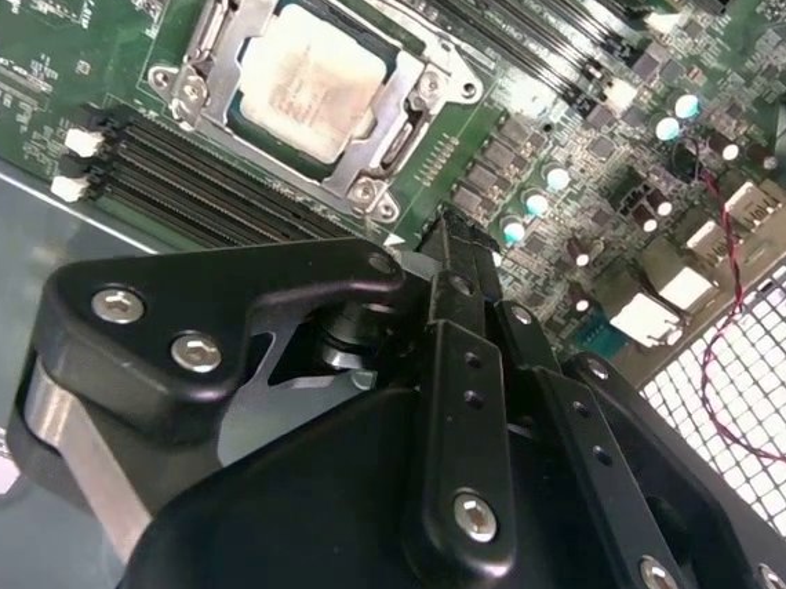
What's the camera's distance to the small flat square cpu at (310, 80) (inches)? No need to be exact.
7 inches.
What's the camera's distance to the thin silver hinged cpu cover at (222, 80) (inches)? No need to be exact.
7 inches.
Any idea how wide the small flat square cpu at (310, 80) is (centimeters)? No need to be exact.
5 centimeters.
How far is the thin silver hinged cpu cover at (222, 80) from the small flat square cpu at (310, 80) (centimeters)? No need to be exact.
3 centimeters.
